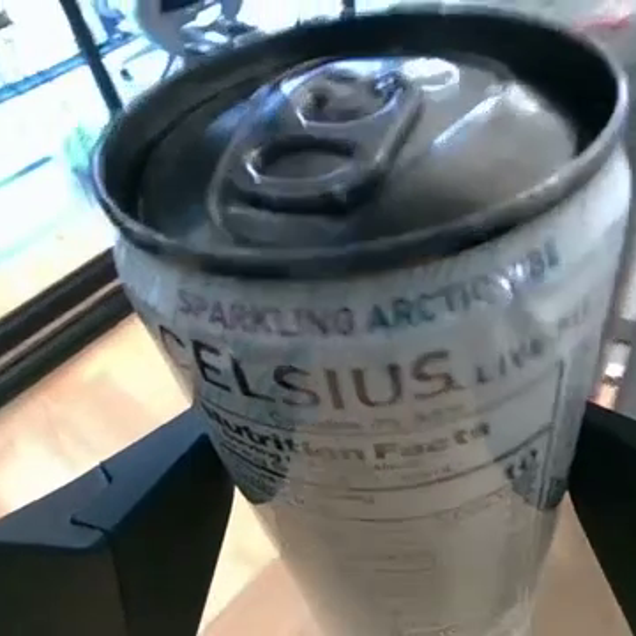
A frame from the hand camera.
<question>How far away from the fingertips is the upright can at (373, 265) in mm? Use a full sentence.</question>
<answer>The separation between the fingertips and the upright can at (373, 265) measures 66 mm.</answer>
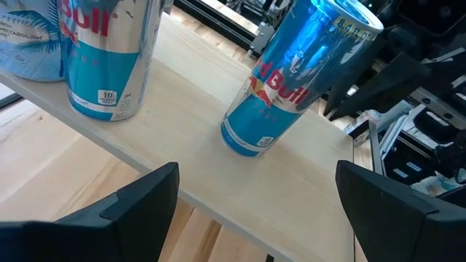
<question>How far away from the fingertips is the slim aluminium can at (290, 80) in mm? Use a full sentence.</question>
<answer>The separation between the fingertips and the slim aluminium can at (290, 80) measures 73 mm.</answer>
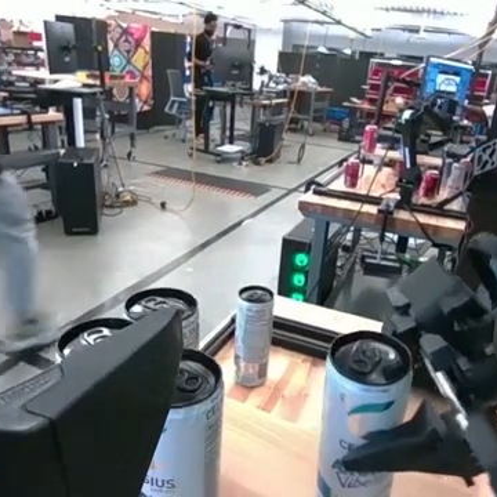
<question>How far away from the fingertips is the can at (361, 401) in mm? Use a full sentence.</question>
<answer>The separation between the fingertips and the can at (361, 401) measures 202 mm.</answer>
